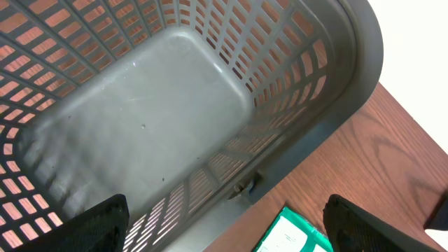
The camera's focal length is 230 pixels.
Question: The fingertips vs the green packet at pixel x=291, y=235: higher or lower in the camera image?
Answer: Higher.

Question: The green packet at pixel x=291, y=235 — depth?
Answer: ~0.407 meters.

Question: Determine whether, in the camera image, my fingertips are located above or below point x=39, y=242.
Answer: Above.

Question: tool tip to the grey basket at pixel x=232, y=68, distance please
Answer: ~0.362 meters.

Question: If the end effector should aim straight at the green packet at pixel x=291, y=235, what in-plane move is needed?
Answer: Right: 0.119 meters, then down: 0.284 meters.

